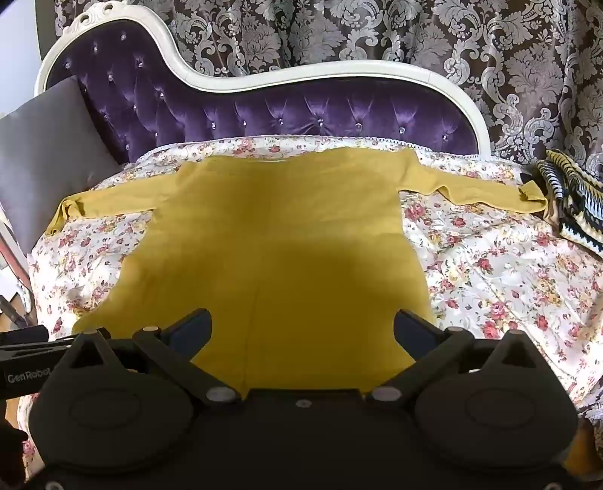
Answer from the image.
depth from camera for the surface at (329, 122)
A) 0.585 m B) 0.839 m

A

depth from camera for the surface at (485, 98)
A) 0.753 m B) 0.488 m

B

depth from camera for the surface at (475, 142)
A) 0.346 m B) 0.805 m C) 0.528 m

C

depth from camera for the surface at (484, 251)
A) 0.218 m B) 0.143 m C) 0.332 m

C

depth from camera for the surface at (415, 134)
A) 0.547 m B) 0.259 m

A

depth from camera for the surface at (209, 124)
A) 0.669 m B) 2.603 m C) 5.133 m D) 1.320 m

A

